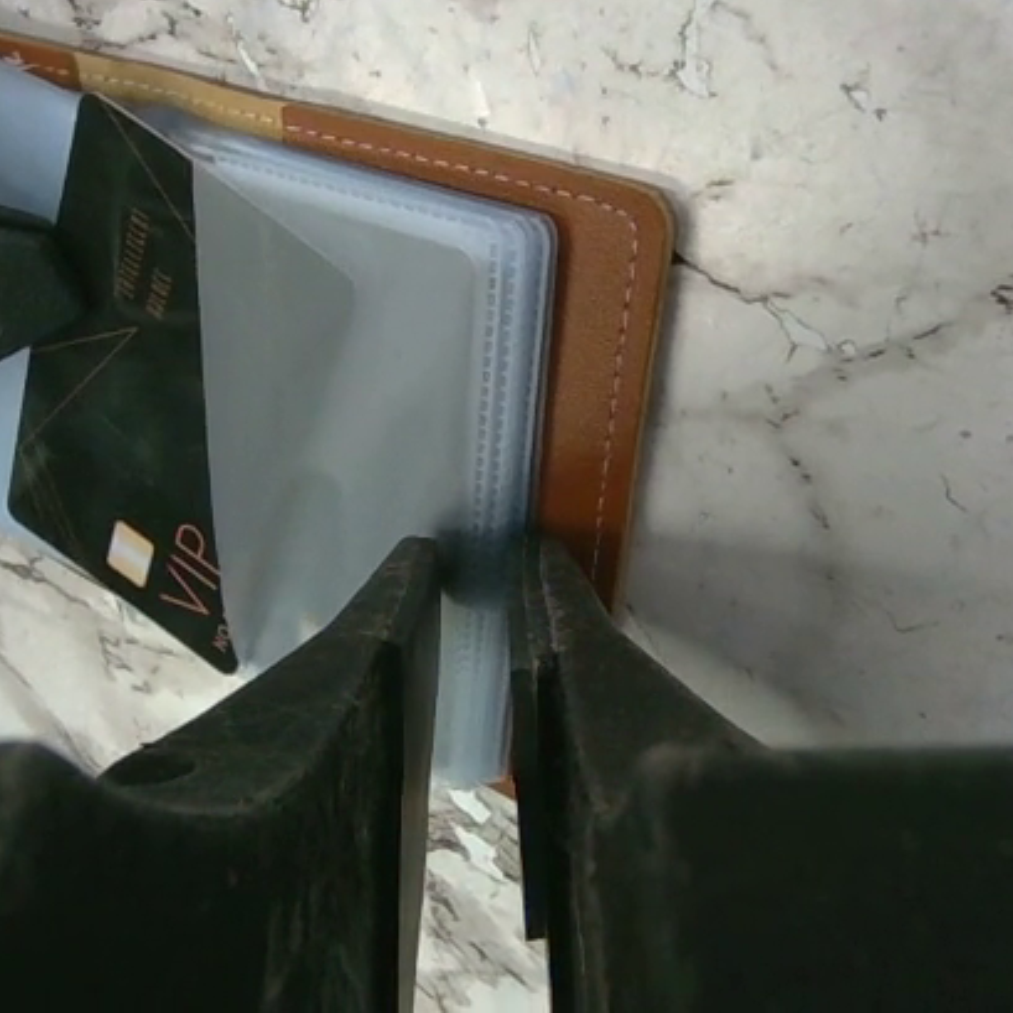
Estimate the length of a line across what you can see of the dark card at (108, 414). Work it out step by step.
Actual size ≈ 8.2 cm
Edge pixels: (80, 105), (125, 599)
Size in pixels = √((125 - 80)² + (599 - 105)²) = 496 px
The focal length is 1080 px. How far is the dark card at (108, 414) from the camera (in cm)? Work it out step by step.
Distance from the camera = focal length × actual size / size in pixels = 1080 × 8.2 / 496 = 17.9 cm
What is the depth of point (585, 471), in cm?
14.0
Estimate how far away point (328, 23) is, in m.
0.141
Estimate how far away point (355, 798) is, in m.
0.071
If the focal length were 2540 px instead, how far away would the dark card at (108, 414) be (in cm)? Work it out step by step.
Distance from the camera = focal length × actual size / size in pixels = 2540 × 8.2 / 496 = 42.0 cm
